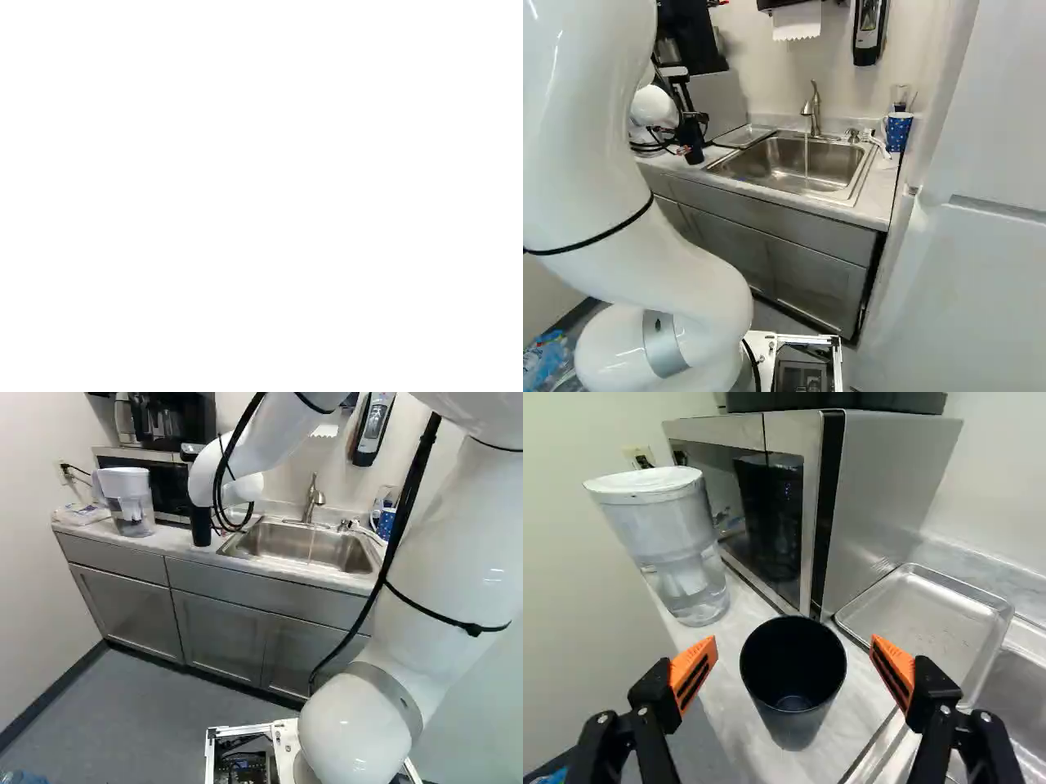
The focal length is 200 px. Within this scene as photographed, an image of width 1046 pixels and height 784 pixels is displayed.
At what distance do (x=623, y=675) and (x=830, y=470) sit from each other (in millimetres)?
1061

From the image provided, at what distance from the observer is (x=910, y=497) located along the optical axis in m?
0.332

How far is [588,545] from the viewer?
527 mm

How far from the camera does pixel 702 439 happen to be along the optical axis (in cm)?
32.4

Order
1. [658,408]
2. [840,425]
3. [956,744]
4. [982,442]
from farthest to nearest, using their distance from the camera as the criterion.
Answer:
[658,408] > [982,442] > [840,425] > [956,744]

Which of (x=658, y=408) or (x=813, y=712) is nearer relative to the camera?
(x=813, y=712)

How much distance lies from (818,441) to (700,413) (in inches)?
23.90

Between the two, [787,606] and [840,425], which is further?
[787,606]

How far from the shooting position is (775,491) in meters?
0.242

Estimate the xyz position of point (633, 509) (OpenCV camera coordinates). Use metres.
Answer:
(-0.184, -0.100, 0.220)

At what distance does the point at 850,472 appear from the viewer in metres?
0.205

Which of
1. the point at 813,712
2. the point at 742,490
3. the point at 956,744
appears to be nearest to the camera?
the point at 956,744

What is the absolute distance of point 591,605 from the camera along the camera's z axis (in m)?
0.599

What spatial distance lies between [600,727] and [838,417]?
270 millimetres

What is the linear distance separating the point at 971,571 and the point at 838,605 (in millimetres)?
344

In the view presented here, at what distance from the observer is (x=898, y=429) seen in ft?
0.719

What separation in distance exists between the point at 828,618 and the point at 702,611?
0.805 ft

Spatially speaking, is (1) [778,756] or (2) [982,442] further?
(2) [982,442]

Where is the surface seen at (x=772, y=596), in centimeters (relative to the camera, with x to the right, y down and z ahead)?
(-4.1, 0.0, 39.3)

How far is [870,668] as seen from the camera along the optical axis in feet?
1.046

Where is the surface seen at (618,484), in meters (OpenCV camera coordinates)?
(-0.220, -0.143, 0.239)

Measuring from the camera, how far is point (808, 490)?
0.660 ft

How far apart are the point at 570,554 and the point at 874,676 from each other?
803mm
